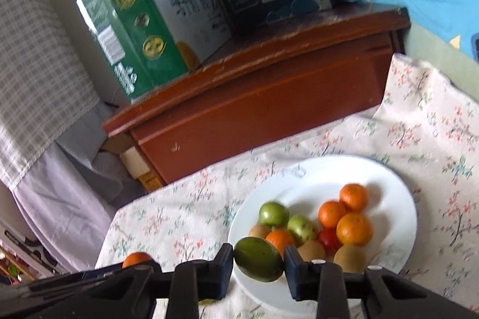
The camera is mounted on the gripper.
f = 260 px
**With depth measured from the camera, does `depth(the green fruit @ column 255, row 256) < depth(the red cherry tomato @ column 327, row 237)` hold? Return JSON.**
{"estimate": "yes"}

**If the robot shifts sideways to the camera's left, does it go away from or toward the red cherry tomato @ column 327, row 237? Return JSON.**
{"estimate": "away from"}

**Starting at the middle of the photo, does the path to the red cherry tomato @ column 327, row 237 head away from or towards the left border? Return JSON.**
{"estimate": "away from"}

